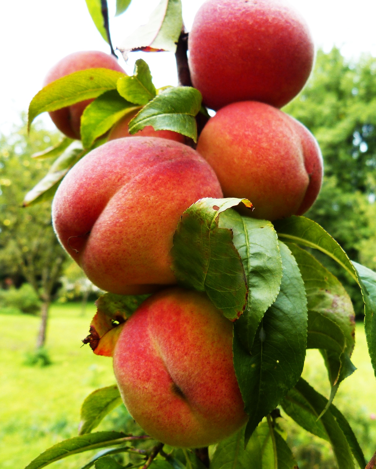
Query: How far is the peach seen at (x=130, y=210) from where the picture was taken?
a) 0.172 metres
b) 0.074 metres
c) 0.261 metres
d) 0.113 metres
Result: c) 0.261 metres
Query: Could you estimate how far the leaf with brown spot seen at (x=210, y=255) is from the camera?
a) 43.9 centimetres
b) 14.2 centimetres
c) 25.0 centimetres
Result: c) 25.0 centimetres
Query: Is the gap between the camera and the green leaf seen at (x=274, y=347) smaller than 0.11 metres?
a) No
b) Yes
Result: a) No
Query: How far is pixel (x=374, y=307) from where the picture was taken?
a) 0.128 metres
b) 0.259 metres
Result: b) 0.259 metres
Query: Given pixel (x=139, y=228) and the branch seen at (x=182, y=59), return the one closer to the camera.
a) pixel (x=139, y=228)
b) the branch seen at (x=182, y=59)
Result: a) pixel (x=139, y=228)
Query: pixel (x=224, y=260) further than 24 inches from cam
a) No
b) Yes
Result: a) No
